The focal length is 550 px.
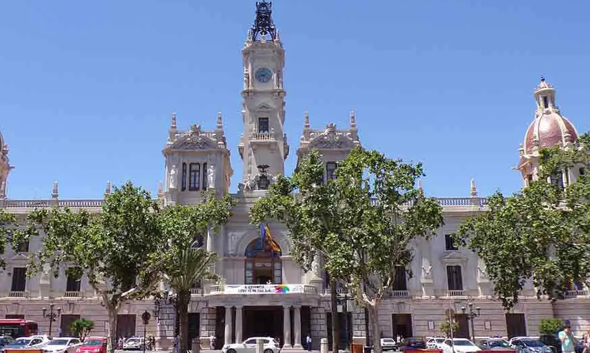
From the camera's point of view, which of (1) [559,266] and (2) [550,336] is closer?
(1) [559,266]

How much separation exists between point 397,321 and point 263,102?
26844 mm

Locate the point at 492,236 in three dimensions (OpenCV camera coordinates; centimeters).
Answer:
(1292, 397, 3707)

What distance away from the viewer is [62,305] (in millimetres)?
51827

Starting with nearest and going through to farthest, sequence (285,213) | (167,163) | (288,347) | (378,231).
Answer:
(378,231)
(285,213)
(288,347)
(167,163)

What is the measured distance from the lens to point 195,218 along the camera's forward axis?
36.3 m

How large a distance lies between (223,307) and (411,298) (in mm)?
18089

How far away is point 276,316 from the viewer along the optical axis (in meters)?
51.9

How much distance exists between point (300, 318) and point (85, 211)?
22015 mm

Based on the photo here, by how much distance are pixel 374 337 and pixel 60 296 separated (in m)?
33.8

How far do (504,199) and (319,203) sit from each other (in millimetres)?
14157

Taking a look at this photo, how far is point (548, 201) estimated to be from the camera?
34.2 metres

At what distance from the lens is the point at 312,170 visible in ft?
113

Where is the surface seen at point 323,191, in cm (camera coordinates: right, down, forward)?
(175, 94, 3414)

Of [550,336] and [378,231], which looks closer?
[378,231]

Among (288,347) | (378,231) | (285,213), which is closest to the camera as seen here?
(378,231)

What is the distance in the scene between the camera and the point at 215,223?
48669 mm

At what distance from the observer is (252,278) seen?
52.3 m

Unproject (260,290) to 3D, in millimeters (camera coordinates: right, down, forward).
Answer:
(-3089, 10064, 48314)

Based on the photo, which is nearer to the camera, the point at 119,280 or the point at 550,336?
the point at 119,280

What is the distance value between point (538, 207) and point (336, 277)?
41.3 feet

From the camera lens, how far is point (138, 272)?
114ft

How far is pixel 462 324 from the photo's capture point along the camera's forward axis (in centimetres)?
5292
